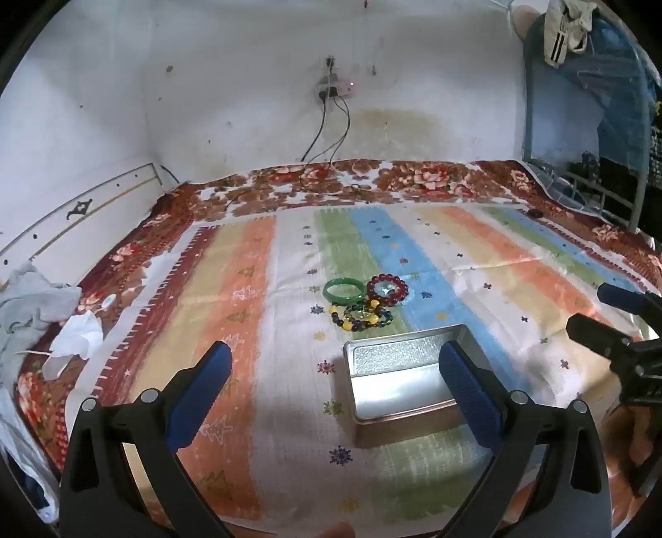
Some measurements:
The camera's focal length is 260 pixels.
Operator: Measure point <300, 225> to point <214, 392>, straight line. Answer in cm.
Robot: 63.7
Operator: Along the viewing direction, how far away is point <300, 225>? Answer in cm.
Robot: 69.5
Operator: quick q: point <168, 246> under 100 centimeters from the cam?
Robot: Yes
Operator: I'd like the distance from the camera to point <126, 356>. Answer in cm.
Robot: 28.3
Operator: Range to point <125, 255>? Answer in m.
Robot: 0.581
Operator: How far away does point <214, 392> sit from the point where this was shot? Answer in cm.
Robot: 8.6
